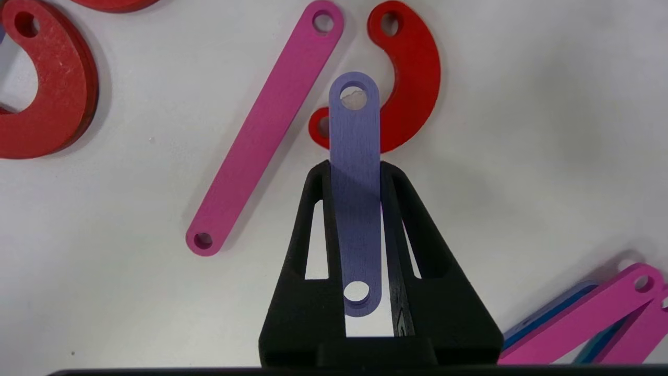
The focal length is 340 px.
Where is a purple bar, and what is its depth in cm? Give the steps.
Position in the image: (355, 177)
Edges: (353, 72), (357, 317)
Span in pixels = √((357 - 353)² + (317 - 72)²) = 245 px
Actual span ≈ 9.2 cm
Depth = focal length · actual span / span in pixels = 340 · 9.2 / 245 = 12.8 cm
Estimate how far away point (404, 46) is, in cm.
14.5
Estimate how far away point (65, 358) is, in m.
0.182
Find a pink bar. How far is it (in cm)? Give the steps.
Position in the image: (266, 131)
Edges: (245, 118), (284, 138)
Span in pixels = √((284 - 245)² + (138 - 118)²) = 44 px
Actual span ≈ 1.9 cm
Depth = focal length · actual span / span in pixels = 340 · 1.9 / 44 = 14.7 cm
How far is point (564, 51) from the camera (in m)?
0.152
